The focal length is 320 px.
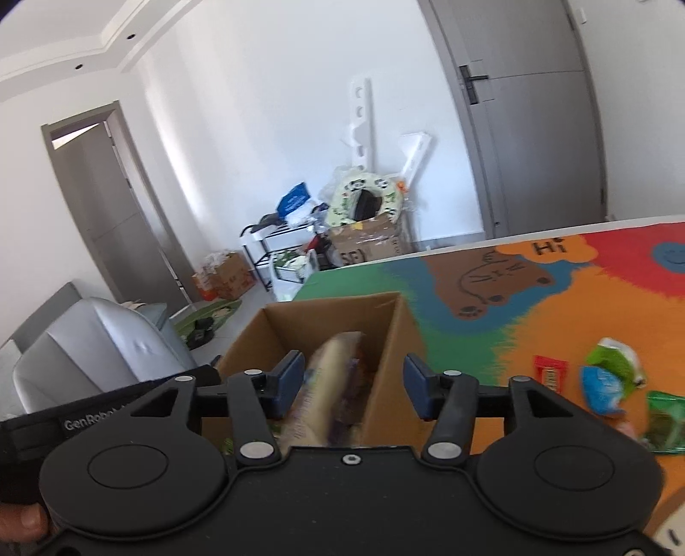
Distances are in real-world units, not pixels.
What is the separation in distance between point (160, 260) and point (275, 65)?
1886mm

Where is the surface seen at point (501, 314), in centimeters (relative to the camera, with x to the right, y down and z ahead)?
(17.3, 3.7, 34.4)

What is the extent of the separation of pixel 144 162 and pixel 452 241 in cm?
250.9

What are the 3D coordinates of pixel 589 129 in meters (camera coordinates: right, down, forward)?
(1.342, -0.864, 1.283)

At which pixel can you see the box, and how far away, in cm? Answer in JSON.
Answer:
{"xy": [300, 317], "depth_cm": 31.5}

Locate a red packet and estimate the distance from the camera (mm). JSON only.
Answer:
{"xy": [550, 374], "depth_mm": 227}

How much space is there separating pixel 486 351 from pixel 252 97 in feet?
6.847

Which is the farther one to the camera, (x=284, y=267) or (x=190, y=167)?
(x=190, y=167)

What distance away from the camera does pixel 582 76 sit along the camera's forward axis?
1.129 m

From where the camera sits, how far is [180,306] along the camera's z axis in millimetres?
2629

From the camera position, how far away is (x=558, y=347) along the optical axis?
0.883 ft

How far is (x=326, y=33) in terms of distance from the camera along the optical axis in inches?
56.12

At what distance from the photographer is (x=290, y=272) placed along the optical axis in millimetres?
1836

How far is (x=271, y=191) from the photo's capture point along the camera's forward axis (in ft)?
6.930

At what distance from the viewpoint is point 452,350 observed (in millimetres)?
325

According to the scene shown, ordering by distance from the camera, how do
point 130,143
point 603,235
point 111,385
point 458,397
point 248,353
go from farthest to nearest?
point 130,143 → point 111,385 → point 603,235 → point 248,353 → point 458,397

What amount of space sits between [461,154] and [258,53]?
1.405 m

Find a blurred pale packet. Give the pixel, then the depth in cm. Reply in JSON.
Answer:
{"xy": [326, 385], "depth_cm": 24.5}

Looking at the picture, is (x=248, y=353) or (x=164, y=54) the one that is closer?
(x=248, y=353)

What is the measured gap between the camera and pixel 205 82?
1.757 metres

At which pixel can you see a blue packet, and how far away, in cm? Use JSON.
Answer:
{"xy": [602, 387], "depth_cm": 18.4}
